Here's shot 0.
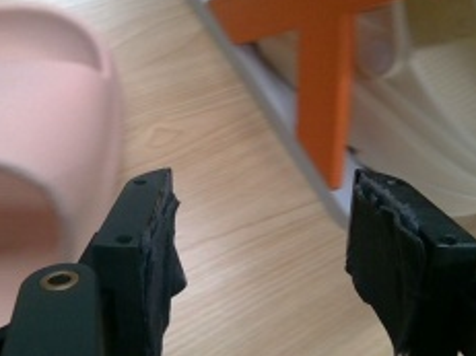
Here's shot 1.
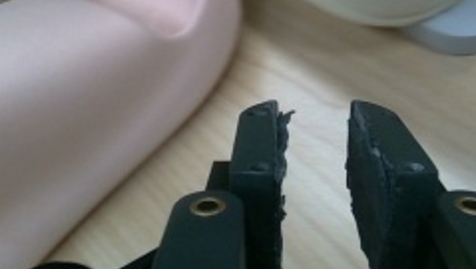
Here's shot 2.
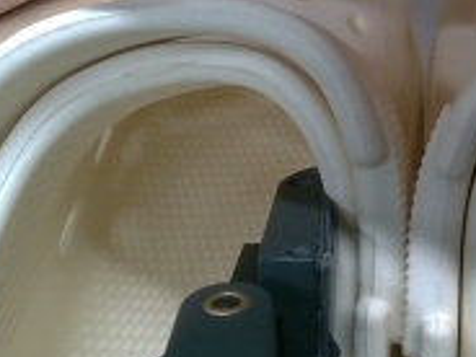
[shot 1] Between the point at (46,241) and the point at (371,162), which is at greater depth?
point at (46,241)
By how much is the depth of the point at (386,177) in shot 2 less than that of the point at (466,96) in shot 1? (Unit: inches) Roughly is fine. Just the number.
3
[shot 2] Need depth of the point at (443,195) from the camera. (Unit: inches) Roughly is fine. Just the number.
3
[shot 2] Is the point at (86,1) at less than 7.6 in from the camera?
Nope
